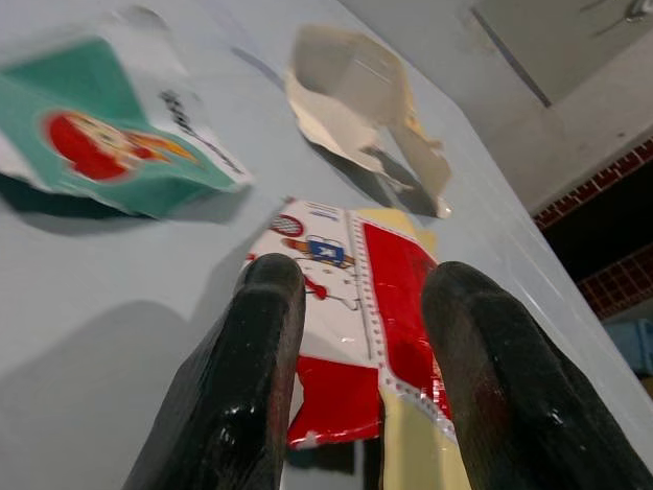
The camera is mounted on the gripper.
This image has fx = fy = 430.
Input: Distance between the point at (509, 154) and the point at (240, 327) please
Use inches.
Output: 37.4
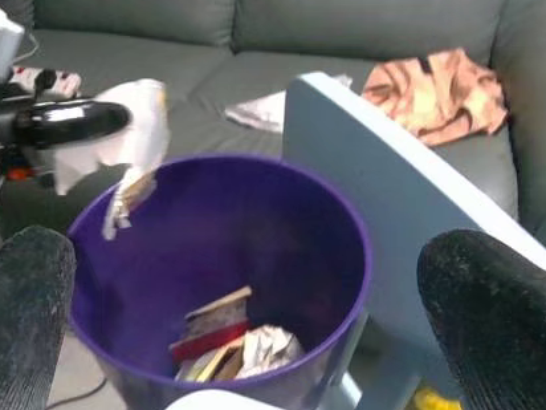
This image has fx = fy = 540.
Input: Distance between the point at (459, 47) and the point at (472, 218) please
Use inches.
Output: 27.3
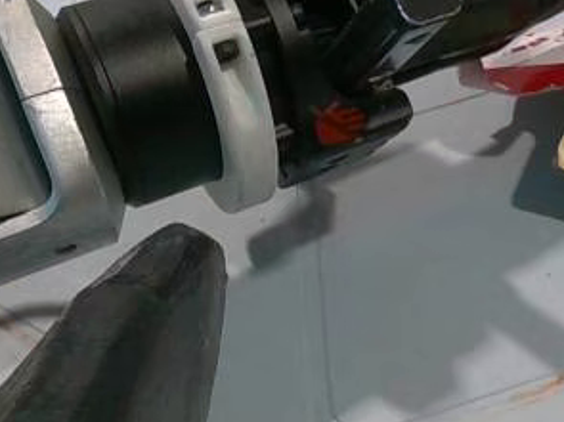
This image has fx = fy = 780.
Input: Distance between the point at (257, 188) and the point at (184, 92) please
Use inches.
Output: 1.0
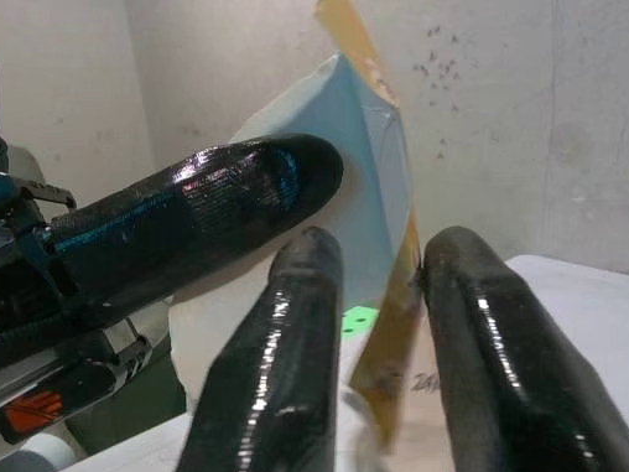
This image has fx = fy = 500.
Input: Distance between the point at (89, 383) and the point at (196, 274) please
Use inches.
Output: 1.4
